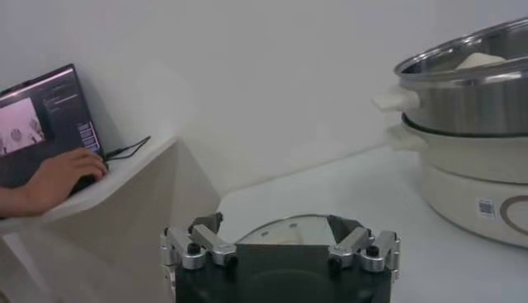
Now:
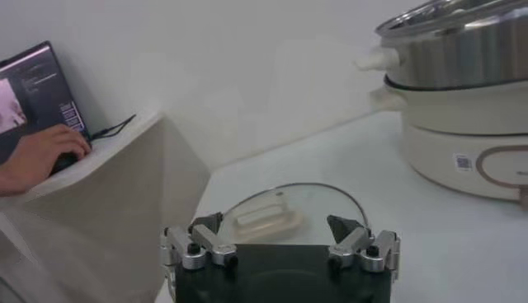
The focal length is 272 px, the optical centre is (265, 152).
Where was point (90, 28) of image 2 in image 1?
[113, 52]
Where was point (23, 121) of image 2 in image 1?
[41, 139]
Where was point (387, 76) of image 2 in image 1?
[405, 115]
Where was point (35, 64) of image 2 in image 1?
[58, 85]
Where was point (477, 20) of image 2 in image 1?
[498, 74]
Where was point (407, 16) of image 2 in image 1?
[425, 55]
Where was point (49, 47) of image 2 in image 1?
[72, 69]
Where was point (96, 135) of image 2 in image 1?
[110, 154]
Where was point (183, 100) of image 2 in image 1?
[198, 124]
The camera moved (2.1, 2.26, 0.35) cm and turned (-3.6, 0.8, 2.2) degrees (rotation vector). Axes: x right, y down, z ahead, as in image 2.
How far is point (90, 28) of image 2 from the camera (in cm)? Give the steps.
Match in image 1: (113, 52)
Lens distortion: small
Corrected for the turn = (113, 52) rotated by (3.6, -0.8, -2.2) degrees = (100, 37)
Disparity in x = 100 - 90 = 10 px
Pixels from centre = 100 - 265 = -165 px
Depth = (focal length · move right - pixels from centre · move ahead) / disparity = (272 · 2.1 - (-165) · 0.35) / 10 = (571.2 - (-57.75)) / 10 = 628.95 / 10 = 62.9 cm
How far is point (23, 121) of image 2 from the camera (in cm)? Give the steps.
Match in image 1: (41, 139)
Lens distortion: small
Corrected for the turn = (41, 139) rotated by (3.6, -0.8, -2.2) degrees = (33, 130)
Disparity in x = 33 - 23 = 10 px
Pixels from centre = 33 - 265 = -232 px
Depth = (focal length · move right - pixels from centre · move ahead) / disparity = (272 · 2.1 - (-232) · 0.35) / 10 = (571.2 - (-81.2)) / 10 = 652.4 / 10 = 65.2 cm
